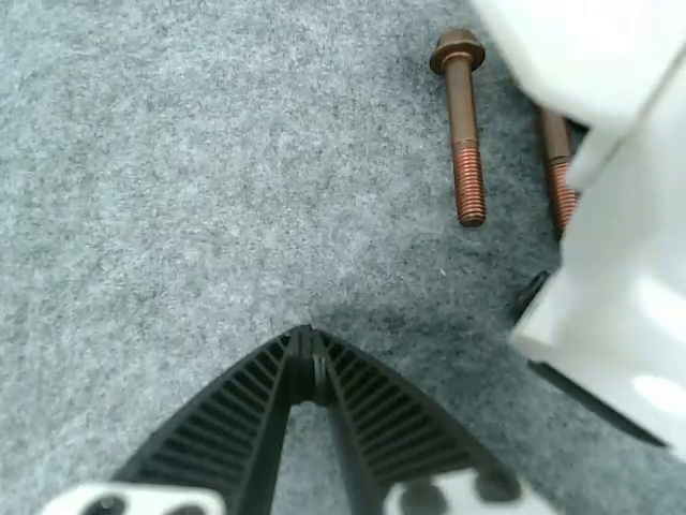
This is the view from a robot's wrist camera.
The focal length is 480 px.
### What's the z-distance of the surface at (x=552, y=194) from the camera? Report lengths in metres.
0.173 metres

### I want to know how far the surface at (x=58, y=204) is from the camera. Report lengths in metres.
0.181 metres

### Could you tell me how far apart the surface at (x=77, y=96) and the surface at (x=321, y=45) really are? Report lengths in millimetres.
101 millimetres

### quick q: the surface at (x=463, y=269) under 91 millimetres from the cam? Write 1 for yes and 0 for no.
0

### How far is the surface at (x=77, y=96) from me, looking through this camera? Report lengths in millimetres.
197 millimetres

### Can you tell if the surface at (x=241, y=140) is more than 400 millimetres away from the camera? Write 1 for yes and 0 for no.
0

